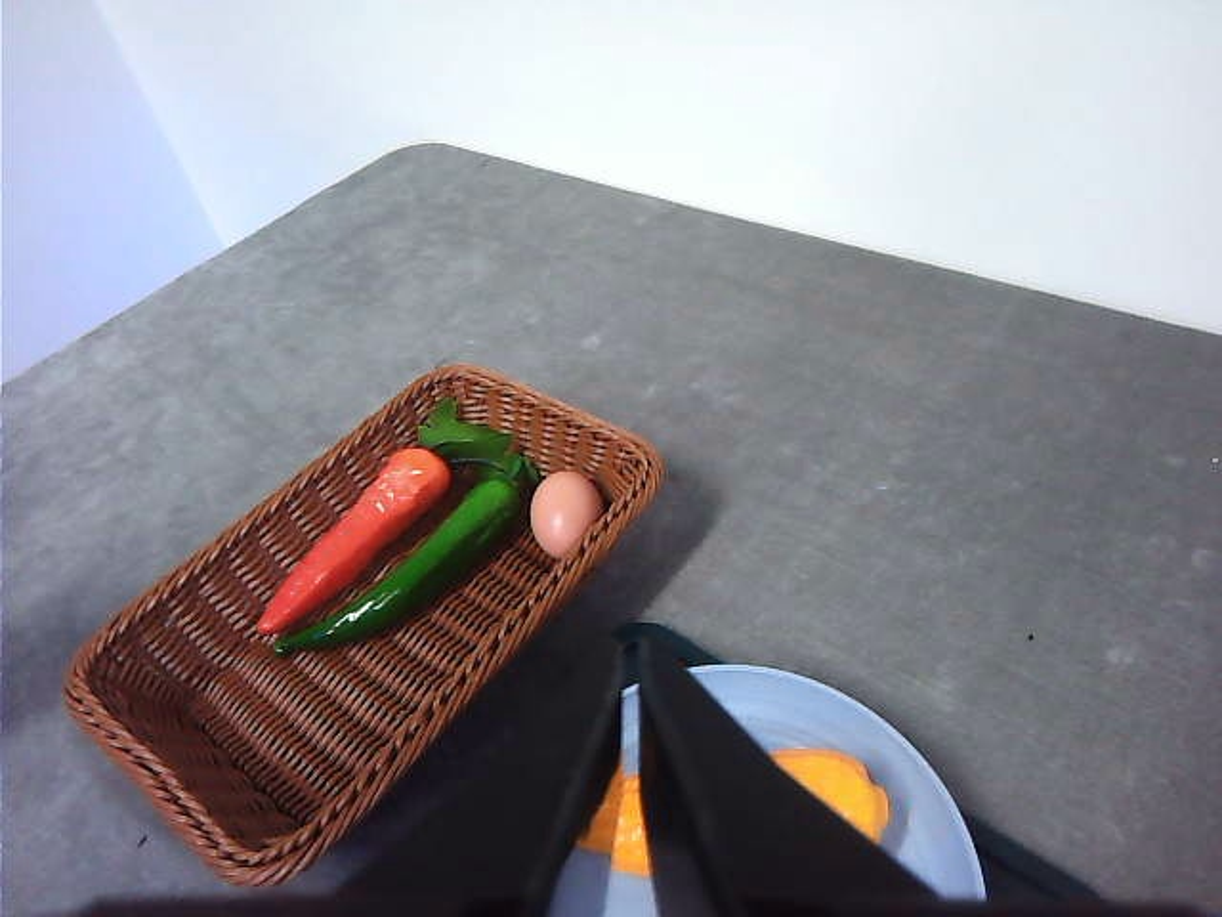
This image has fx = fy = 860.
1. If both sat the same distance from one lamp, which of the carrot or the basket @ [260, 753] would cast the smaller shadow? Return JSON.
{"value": "the carrot"}
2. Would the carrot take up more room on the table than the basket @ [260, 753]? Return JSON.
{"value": "no"}
